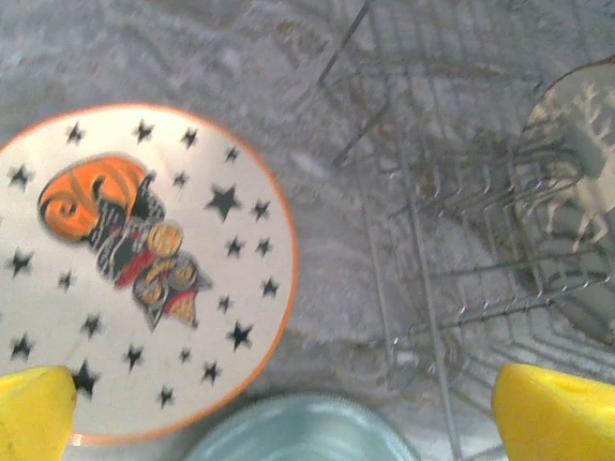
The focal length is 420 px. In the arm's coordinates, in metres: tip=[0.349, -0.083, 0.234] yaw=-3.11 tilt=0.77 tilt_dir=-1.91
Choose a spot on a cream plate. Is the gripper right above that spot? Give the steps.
Cream plate: pixel (118, 267)
Where the gripper would land: (182, 358)
Error right in the picture ≈ -0.045 m
Error up in the picture ≈ 0.059 m
Picture right, in the arm's axes = (cos(yaw), sin(yaw)) = (cos(-3.11), sin(-3.11)) = (-1.000, -0.032)
Picture up, in the arm's axes = (-sin(yaw), cos(yaw)) = (0.032, -1.000)
Move = error right × picture right + error up × picture up = -0.045 × (-1.000, -0.032) + 0.059 × (0.032, -1.000) = (0.047, -0.058) m
Target = tip + move = (0.349, -0.083) + (0.047, -0.058) = (0.396, -0.141) m
Length of the move = √(0.047² + (-0.058)²) = 0.075 m
Lined up (within 0.02 m)? 0.075 ≥ 0.02, so no
